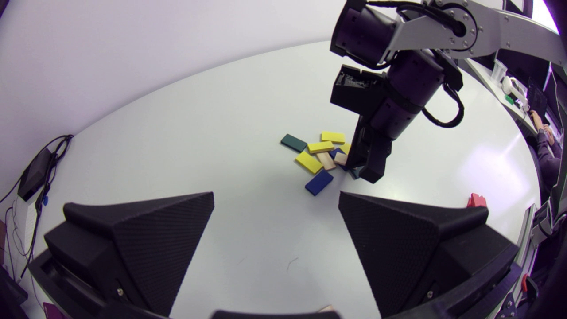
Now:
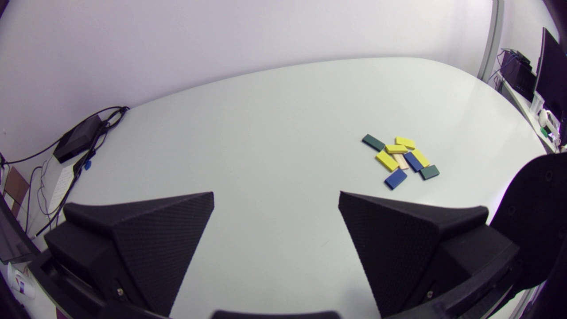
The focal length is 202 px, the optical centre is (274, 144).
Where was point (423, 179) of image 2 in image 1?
[354, 178]
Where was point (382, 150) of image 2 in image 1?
[304, 151]
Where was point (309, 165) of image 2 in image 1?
[223, 178]
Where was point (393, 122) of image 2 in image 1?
[320, 115]
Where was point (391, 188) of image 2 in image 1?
[313, 194]
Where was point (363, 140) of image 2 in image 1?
[282, 141]
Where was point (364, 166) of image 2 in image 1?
[285, 171]
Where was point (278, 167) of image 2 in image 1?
[194, 183]
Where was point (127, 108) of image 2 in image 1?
[71, 136]
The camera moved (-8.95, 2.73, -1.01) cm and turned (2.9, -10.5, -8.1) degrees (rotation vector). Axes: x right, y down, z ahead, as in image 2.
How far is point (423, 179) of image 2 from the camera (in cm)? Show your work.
Same point in image 1: (354, 178)
Lens distortion: too large to triangulate
Depth by eye ≈ 27.5 cm
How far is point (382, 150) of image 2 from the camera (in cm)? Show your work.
Same point in image 1: (304, 151)
Lens distortion: too large to triangulate
Depth by eye ≈ 32.5 cm
